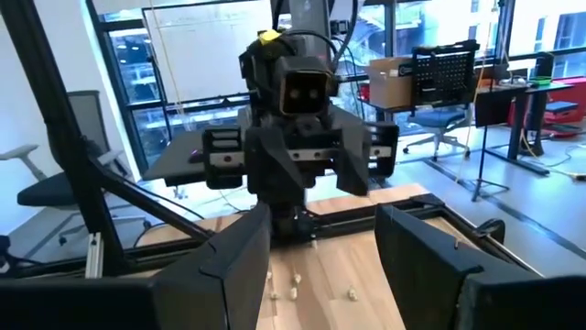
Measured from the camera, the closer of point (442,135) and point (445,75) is point (445,75).
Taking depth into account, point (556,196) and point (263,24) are 296 cm apart.
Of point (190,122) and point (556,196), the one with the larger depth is point (190,122).
